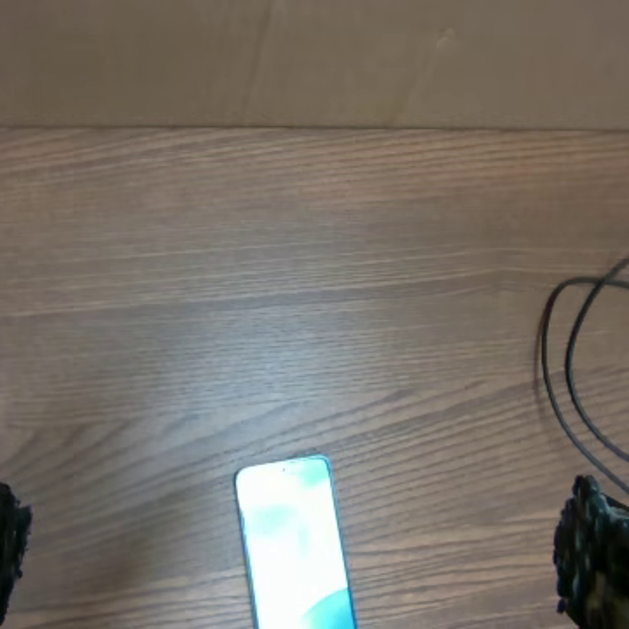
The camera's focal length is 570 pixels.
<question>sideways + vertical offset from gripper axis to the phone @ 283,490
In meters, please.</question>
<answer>0.012 to the left, 0.245 down</answer>
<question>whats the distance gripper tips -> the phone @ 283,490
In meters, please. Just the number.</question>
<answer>0.362</answer>
